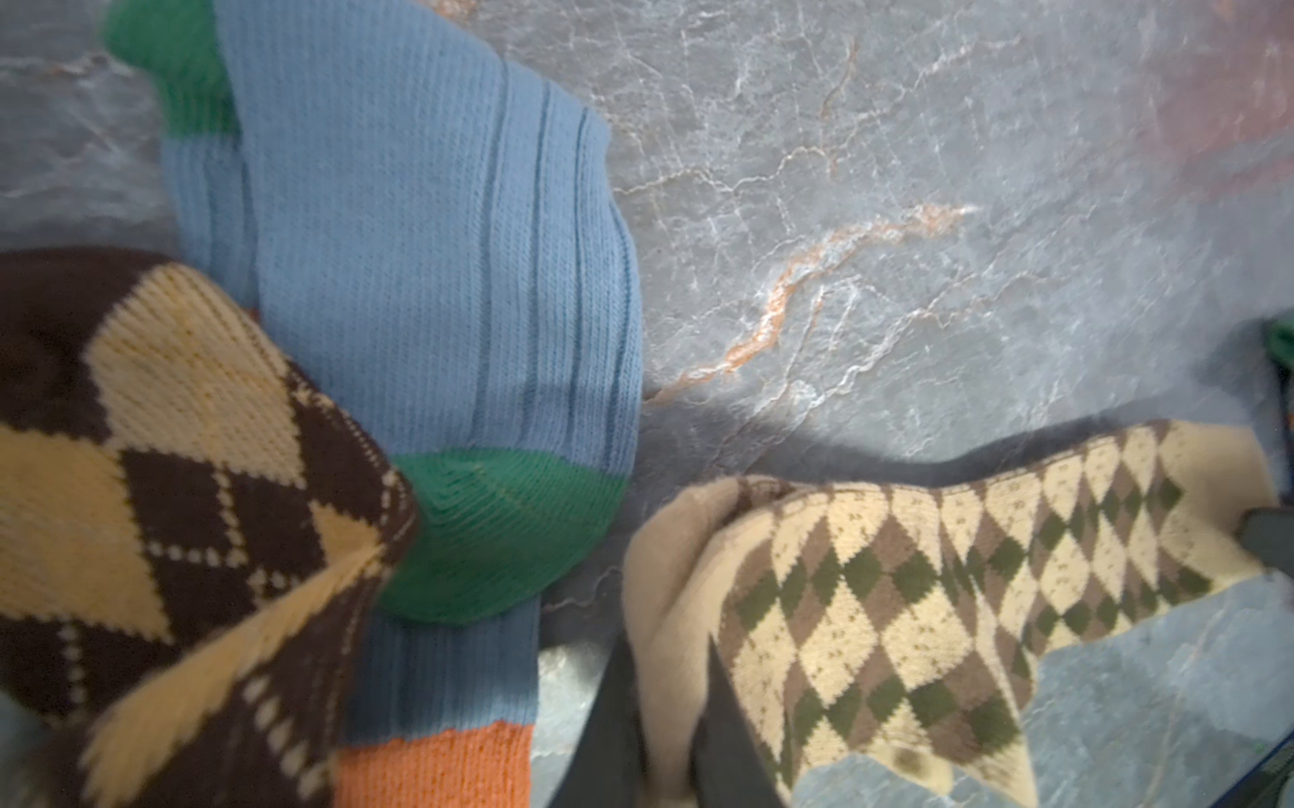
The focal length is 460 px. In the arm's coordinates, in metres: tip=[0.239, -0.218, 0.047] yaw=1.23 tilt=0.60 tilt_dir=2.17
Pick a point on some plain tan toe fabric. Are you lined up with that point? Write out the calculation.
Plain tan toe fabric: at (661, 713)
Spot straight below the gripper: (608, 593)
Offset right in the picture ≈ -0.008 m (as if seen from straight overhead; perspective puts the point's pixel right of the landing spot)
Offset up in the picture ≈ 0.005 m (as if seen from straight overhead; perspective puts the point's pixel below the landing spot)
Picture right, in the arm's axes = (cos(yaw), sin(yaw)) = (cos(1.23), sin(1.23)) = (0.334, 0.942)
Picture up, in the arm's axes = (-sin(yaw), cos(yaw)) = (-0.942, 0.334)
Move = offset right × picture right + offset up × picture up = -0.008 × (0.334, 0.942) + 0.005 × (-0.942, 0.334) = (-0.007, -0.006) m
Target = tip + move = (0.239, -0.218) + (-0.007, -0.006) = (0.232, -0.224) m
Length of the move = √((-0.007)² + (-0.006)²) = 0.009 m
Lined up (within 0.02 m)? 0.009 < 0.02, so yes
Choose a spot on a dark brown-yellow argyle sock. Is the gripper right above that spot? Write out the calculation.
Dark brown-yellow argyle sock: at (174, 455)
Spot straight below the gripper: (608, 593)
Offset right in the picture ≈ -0.086 m
Offset up in the picture ≈ 0.040 m
Picture right, in the arm's axes = (cos(yaw), sin(yaw)) = (cos(1.23), sin(1.23)) = (0.334, 0.942)
Picture up, in the arm's axes = (-sin(yaw), cos(yaw)) = (-0.942, 0.334)
Move = offset right × picture right + offset up × picture up = -0.086 × (0.334, 0.942) + 0.040 × (-0.942, 0.334) = (-0.066, -0.068) m
Target = tip + move = (0.239, -0.218) + (-0.066, -0.068) = (0.173, -0.286) m
Length of the move = √((-0.066)² + (-0.068)²) = 0.095 m
Lined up (within 0.02 m)? 0.095 ≥ 0.02, so no
